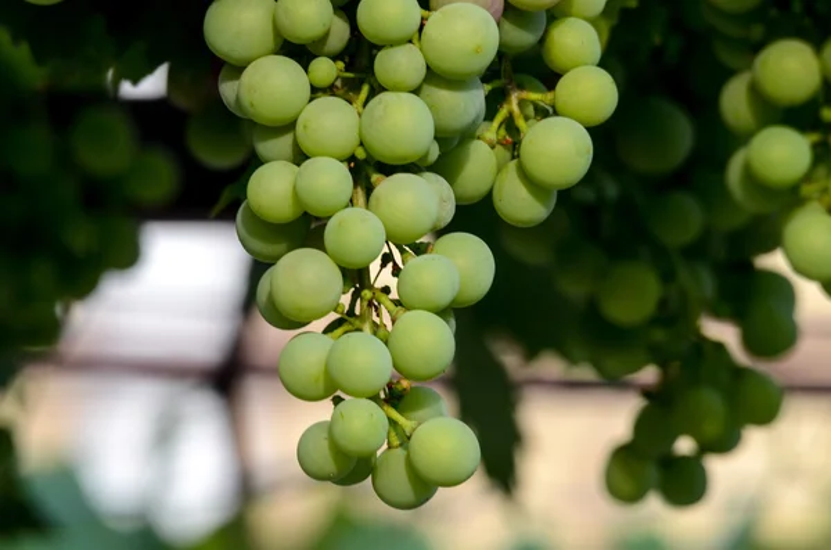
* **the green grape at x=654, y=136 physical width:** 1.8 cm
